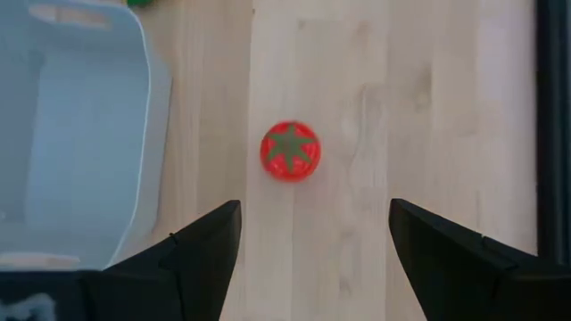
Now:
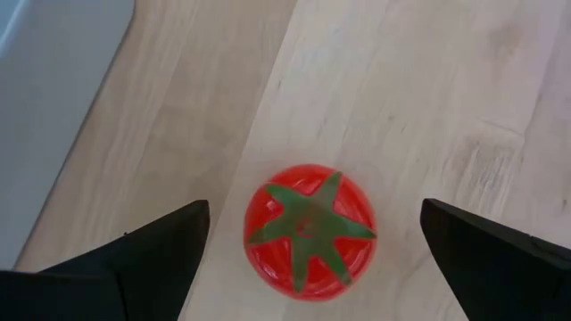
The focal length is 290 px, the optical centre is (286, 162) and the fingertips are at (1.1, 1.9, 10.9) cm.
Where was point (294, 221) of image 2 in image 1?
[282, 145]
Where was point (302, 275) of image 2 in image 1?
[291, 165]
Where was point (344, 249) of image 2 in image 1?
[305, 149]
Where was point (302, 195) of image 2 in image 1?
[284, 137]
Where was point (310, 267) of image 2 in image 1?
[293, 161]
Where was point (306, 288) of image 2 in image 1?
[294, 170]
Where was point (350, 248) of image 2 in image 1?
[308, 148]
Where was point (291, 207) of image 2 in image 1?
[279, 140]
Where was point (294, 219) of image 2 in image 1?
[282, 145]
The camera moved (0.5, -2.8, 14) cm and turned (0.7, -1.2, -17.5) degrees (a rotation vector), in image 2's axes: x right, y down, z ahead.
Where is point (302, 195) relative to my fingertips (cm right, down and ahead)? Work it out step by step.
Same point in image 1: (284, 137)
Lens distortion: small
With the camera's turn undone = (284, 137) rotated by (-0.7, 1.2, 17.5) degrees = (297, 142)
Parallax in y = 142 - 195 = -53 px
Pixels from centre = 142 - 162 = -20 px
Depth = (focal length * move down - pixels from centre * move ahead) / parallax = (290 * (-2.8) - (-20) * 14) / (-53) = (-812 - (-280)) / (-53) = -532 / (-53) = 10.0 cm
Right of the camera = (x - centre x) * depth / focal length = (302 - 286) * 10.0 / 290 = 0.6 cm
Down from the camera = (y - centre y) * depth / focal length = (195 - 162) * 10.0 / 290 = 1.1 cm
From the fingertips = (right, down, depth) - fingertips = (0.6, 1.1, 10.0) - (1.1, 1.9, 10.9) = (-0.5, -0.8, -0.9) cm
Between the fingers? yes
